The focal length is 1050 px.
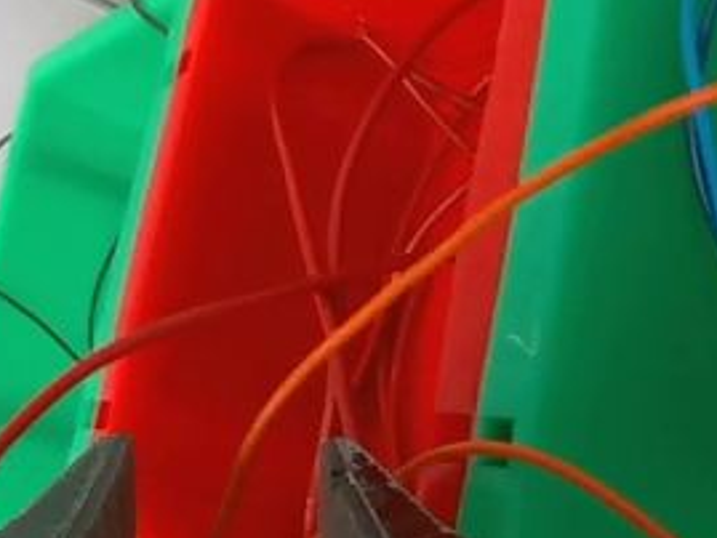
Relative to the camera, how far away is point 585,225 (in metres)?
0.151

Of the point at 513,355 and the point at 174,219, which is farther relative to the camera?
the point at 174,219

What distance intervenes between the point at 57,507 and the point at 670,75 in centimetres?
10.9

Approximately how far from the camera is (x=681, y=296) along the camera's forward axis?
163mm

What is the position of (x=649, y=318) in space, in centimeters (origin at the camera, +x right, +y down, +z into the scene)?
(4.2, 0.7, 15.8)

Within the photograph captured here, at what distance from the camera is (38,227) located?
1.167ft

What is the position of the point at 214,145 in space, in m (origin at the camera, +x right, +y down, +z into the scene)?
(-0.036, -0.031, 0.260)

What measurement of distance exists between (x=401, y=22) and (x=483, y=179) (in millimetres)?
111

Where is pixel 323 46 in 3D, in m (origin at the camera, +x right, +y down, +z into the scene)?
(-0.010, -0.057, 0.274)

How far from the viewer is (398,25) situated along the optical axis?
0.878 ft

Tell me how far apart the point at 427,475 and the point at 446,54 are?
14.2 cm

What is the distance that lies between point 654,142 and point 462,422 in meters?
0.050

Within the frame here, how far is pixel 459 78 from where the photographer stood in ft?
0.896

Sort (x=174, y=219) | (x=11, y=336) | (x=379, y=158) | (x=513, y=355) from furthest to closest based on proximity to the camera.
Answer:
1. (x=11, y=336)
2. (x=379, y=158)
3. (x=174, y=219)
4. (x=513, y=355)

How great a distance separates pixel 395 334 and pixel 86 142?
158 mm

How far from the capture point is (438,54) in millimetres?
269

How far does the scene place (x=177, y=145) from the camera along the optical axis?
0.254 metres

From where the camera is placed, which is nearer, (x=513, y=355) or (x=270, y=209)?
(x=513, y=355)

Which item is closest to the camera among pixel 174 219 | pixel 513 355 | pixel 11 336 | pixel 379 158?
pixel 513 355

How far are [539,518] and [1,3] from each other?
454 mm

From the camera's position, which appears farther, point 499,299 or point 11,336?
point 11,336

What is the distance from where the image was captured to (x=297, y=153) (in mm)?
270

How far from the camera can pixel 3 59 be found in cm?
51.4
